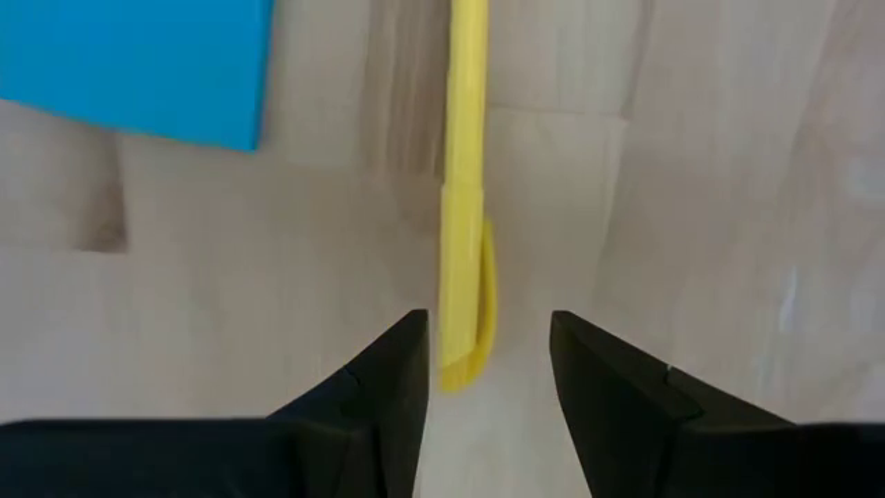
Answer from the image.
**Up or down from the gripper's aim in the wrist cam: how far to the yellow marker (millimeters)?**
up 3mm

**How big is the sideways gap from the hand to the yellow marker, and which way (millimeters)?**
left 4mm

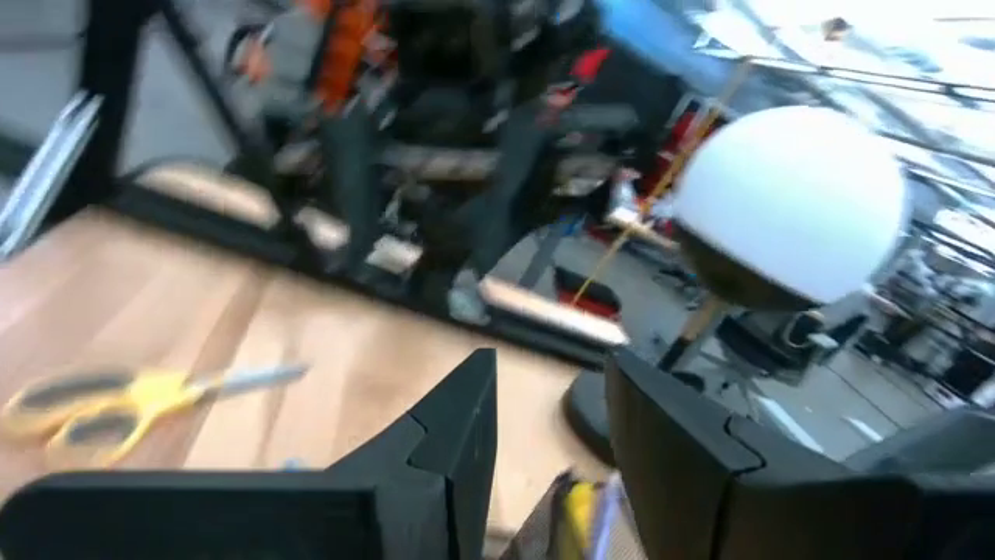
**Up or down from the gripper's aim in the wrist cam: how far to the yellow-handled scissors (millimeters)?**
down 128mm

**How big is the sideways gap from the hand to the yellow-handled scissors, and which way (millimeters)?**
left 265mm

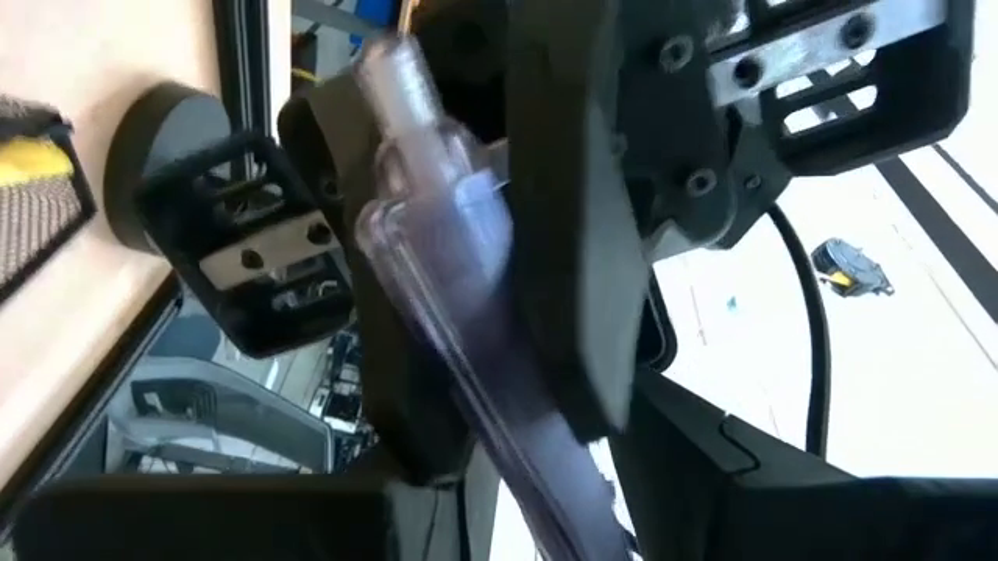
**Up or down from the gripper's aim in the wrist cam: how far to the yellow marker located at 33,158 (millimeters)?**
up 35mm

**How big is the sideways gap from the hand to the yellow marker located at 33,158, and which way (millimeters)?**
left 176mm

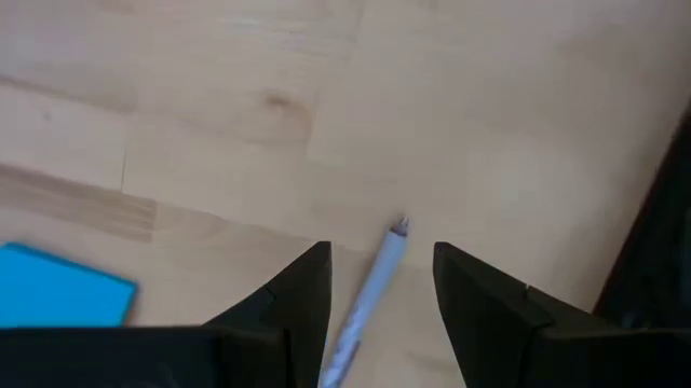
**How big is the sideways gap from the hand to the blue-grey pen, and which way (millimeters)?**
right 17mm

